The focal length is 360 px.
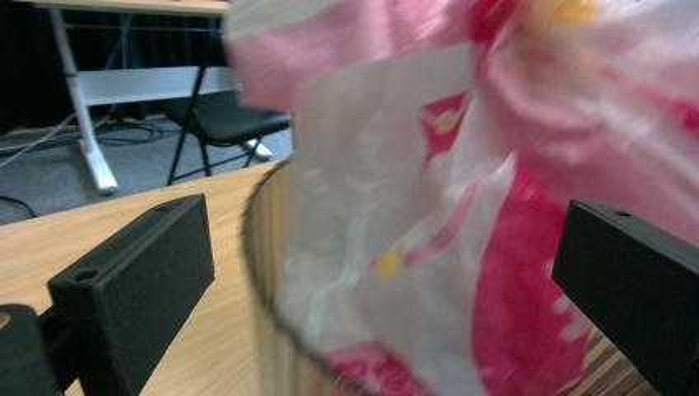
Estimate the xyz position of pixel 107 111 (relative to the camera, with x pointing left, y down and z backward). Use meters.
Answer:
(1.300, -0.468, -1.910)

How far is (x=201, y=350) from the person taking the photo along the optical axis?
0.371 meters

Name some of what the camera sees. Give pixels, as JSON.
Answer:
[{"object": "blurry bag", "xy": [462, 205]}]

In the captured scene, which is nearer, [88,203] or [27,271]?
[27,271]

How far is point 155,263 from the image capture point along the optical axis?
2.67 inches

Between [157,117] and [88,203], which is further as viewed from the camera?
[157,117]

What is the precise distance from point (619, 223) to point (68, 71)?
6.389ft

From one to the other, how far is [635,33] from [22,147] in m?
2.245

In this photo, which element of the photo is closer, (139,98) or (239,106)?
(239,106)

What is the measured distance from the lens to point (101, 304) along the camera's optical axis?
54mm

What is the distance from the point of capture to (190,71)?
1793 mm

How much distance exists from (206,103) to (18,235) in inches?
38.65

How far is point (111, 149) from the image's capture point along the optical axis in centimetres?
179.8

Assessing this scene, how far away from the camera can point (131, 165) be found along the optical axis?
170.8 cm

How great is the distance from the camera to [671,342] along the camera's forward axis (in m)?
0.064

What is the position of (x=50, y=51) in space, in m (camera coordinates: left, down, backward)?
(1.417, -0.693, -1.682)

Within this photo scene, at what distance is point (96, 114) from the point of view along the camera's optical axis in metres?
1.899

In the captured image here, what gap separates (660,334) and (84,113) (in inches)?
79.73
